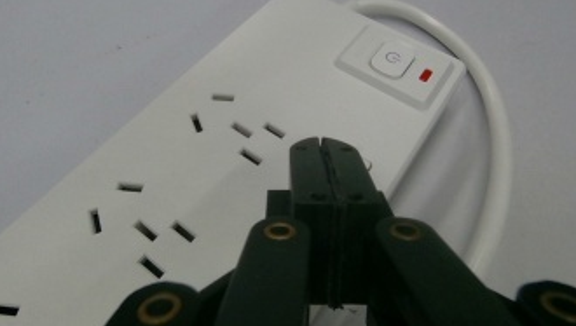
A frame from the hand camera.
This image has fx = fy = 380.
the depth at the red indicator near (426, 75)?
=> 5.5 in
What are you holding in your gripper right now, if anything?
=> Nothing that I can see.
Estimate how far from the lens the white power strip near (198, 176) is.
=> 4.7 in
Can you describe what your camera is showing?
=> My dark gripper is in front of a white power strip with slotted sockets, a power switch and a white cable, lying on a pale grey surface.
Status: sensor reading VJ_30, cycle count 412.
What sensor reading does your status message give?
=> The sensor reading is VJ_30.
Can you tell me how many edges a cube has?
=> A cube has twelve edges.
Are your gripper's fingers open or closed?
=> My gripper's fingers are closed together.
